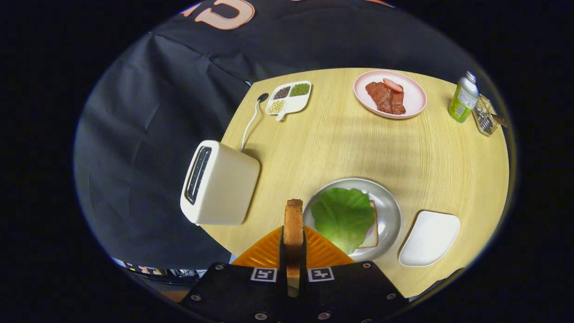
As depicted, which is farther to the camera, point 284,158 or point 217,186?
point 284,158

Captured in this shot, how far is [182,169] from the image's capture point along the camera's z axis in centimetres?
77.7

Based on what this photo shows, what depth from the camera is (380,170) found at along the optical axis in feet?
0.889

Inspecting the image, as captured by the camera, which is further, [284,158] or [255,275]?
[284,158]

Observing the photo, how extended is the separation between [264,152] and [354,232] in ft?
1.122

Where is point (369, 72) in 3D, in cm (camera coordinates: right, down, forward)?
(24.1, -31.1, 32.9)

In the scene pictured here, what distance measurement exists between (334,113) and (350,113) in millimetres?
45

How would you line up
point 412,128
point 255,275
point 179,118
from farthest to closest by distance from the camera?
point 179,118, point 412,128, point 255,275

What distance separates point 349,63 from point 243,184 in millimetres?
624

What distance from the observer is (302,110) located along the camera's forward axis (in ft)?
1.428

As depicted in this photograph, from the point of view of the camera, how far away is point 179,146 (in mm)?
738

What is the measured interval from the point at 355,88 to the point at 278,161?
316 mm

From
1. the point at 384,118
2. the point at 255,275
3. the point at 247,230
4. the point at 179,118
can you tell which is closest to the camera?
the point at 255,275

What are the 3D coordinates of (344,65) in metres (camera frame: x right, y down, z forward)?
(0.227, -0.455, 0.465)

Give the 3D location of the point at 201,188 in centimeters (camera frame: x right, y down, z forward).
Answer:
(-18.2, 6.4, 28.1)

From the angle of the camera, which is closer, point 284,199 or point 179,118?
point 284,199

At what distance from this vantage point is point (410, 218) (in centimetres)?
20.1

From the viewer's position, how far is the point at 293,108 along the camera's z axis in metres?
0.437

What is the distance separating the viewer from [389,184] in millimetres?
252

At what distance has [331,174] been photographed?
32.5 cm

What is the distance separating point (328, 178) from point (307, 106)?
26.1 cm

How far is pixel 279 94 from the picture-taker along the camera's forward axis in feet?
1.659

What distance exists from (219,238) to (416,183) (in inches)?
23.69
